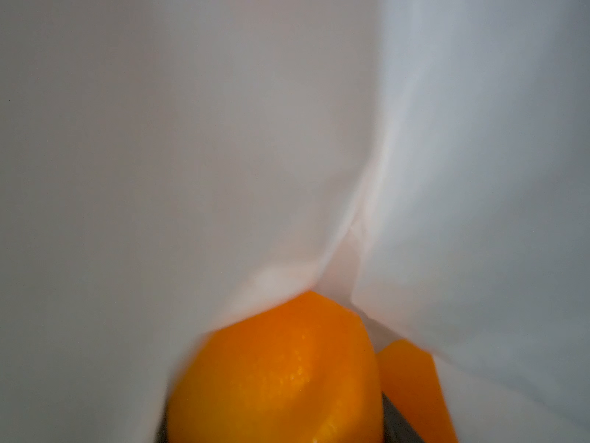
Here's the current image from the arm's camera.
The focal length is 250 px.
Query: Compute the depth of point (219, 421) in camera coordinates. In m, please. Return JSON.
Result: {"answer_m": 0.056}
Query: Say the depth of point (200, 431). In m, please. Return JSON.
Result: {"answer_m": 0.057}
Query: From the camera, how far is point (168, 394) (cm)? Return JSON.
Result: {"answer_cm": 6.5}
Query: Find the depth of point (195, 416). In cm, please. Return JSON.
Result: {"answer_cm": 5.9}
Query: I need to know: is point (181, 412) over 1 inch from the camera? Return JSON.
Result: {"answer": true}
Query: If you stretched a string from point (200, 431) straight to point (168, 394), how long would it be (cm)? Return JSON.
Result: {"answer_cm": 1.5}
